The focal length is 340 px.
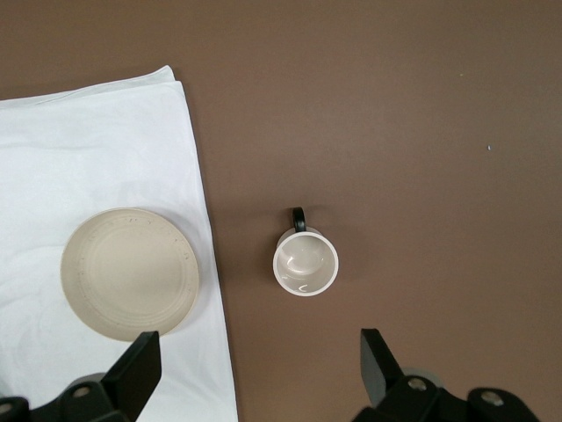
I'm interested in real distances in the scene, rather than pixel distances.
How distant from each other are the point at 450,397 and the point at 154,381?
113 millimetres

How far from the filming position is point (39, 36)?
1.771 feet

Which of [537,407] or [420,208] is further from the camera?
[537,407]

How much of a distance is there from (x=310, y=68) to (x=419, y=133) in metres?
0.208

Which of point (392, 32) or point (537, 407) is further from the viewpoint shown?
point (537, 407)

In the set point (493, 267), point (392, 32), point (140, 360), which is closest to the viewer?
point (140, 360)

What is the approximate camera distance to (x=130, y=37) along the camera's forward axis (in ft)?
1.771

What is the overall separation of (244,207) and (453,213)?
1.161 feet

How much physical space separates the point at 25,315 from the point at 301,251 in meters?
0.492

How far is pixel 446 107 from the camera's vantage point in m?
0.553

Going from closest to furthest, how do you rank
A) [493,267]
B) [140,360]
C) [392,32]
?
[140,360] → [392,32] → [493,267]

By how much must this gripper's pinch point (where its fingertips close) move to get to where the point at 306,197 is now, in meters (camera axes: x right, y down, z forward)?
(0.050, -0.085, 0.407)

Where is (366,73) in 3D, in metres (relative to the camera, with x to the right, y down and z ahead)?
(0.135, -0.224, 0.547)

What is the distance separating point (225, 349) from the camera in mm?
592

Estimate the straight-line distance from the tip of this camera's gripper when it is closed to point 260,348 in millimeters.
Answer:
473

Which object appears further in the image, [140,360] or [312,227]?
[312,227]

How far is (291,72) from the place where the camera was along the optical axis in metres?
0.546

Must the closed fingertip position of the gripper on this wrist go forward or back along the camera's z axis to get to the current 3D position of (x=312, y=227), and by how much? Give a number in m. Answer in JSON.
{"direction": "forward", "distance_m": 0.414}

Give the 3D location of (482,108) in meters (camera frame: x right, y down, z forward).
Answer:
(0.327, -0.170, 0.553)

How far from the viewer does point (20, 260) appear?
57.7 centimetres

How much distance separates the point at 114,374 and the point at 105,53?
57.6 centimetres

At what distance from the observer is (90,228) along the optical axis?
0.553 metres

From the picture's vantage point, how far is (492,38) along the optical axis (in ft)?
1.773

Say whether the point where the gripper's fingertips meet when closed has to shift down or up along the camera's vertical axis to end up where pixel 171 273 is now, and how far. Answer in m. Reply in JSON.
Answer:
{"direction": "down", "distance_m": 0.043}

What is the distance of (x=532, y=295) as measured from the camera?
0.590m

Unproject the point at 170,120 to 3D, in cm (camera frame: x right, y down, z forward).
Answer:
(-18.3, -15.0, 55.2)

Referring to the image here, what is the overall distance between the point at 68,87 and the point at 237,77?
0.276m
